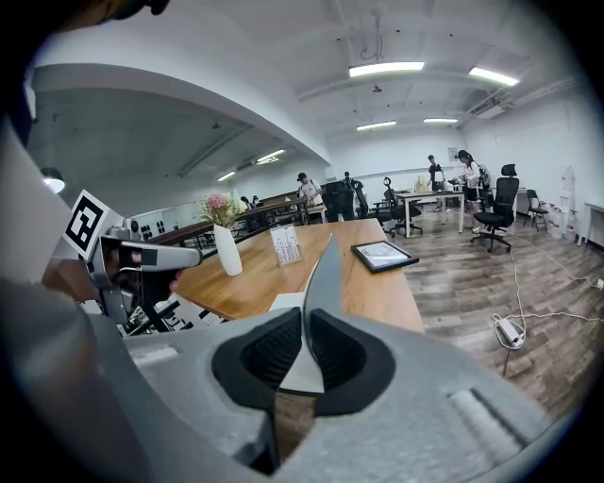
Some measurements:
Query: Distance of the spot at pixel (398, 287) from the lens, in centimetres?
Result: about 28.7 cm
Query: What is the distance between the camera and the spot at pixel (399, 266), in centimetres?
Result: about 35.9 cm
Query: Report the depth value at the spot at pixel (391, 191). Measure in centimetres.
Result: about 249.9 cm
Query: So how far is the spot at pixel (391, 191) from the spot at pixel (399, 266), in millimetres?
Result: about 2764 mm
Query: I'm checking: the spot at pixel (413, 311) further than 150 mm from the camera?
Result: yes
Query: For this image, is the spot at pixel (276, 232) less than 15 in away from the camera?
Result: no
